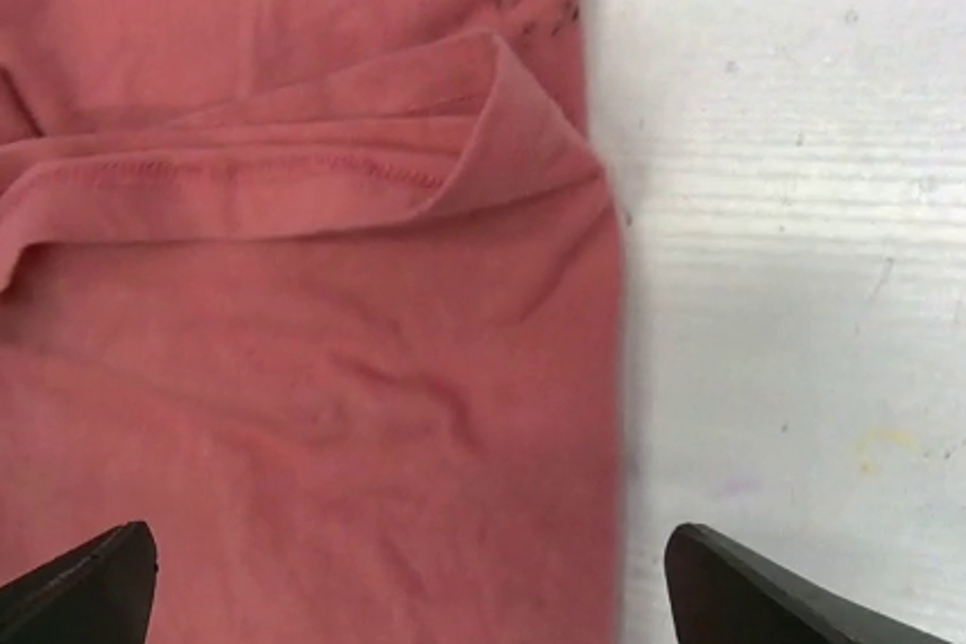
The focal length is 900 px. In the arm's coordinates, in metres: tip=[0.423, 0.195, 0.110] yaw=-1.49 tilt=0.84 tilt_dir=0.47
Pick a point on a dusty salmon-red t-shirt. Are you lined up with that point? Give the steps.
Dusty salmon-red t-shirt: at (205, 225)
Where the gripper would land if lowered vertically: (548, 469)
Error right in the image ≈ -0.094 m
Error up in the image ≈ 0.065 m
Image right, in the arm's axes = (cos(yaw), sin(yaw)) = (cos(-1.49), sin(-1.49)) = (0.081, -0.997)
Image up, in the arm's axes = (-sin(yaw), cos(yaw)) = (0.997, 0.081)
Move = error right × image right + error up × image up = -0.094 × (0.081, -0.997) + 0.065 × (0.997, 0.081) = (0.057, 0.099) m
Target = tip + move = (0.423, 0.195) + (0.057, 0.099) = (0.480, 0.294) m
Distance to move = √(0.057² + 0.099²) = 0.114 m
Lined up (within 0.02 m)? 0.114 ≥ 0.02, so no
